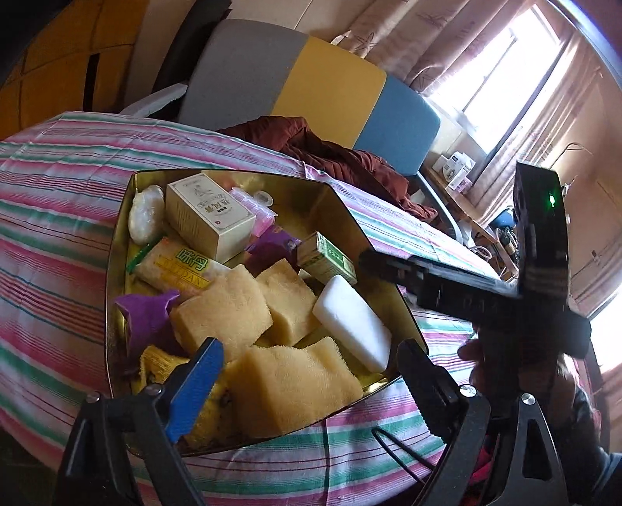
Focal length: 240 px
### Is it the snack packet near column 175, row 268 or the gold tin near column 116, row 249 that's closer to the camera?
The gold tin.

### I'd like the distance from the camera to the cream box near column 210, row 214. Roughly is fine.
209 millimeters.

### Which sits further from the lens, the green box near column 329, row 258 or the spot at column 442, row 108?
The spot at column 442, row 108.

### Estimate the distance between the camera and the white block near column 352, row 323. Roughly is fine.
213 millimeters.

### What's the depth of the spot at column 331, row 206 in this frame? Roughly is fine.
338 millimeters.

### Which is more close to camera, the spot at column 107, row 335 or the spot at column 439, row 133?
The spot at column 107, row 335.

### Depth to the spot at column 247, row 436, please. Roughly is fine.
118 millimeters.

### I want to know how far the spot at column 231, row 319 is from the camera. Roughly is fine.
157 millimeters.

